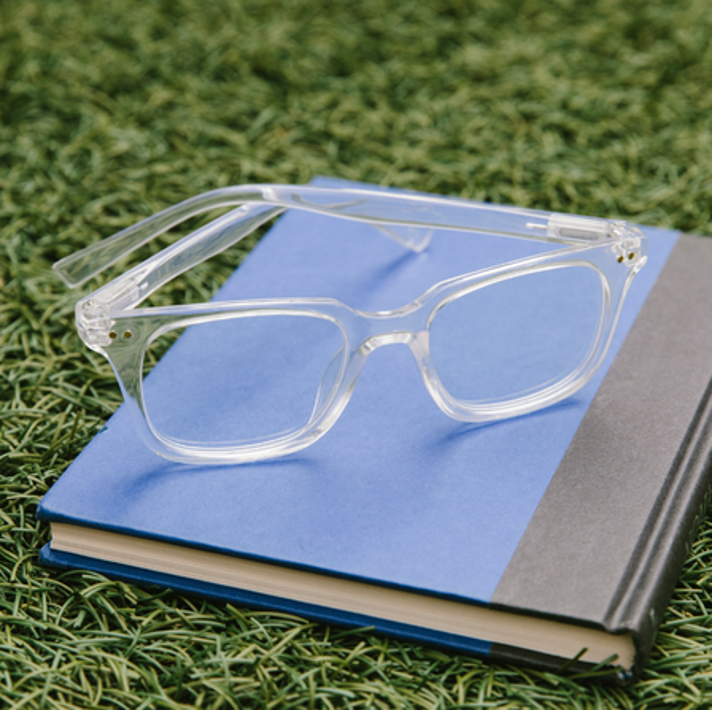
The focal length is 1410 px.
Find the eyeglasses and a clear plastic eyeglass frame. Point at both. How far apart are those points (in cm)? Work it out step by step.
Eyeglasses: at (331, 342), depth ≈ 36.6 cm
Clear plastic eyeglass frame: at (355, 327), depth ≈ 33.6 cm
Difference across the image ≈ 0.7 cm
Depth difference = 36.6 − 33.6 = 3.0 cm
Distance = √(difference across the image² + depth difference²) = √(0.7² + 3.0²) = 3.1 cm
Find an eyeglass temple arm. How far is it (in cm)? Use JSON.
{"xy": [345, 204], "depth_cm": 35.6}
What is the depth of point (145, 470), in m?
0.330
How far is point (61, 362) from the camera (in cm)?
39.0
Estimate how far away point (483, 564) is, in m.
0.305
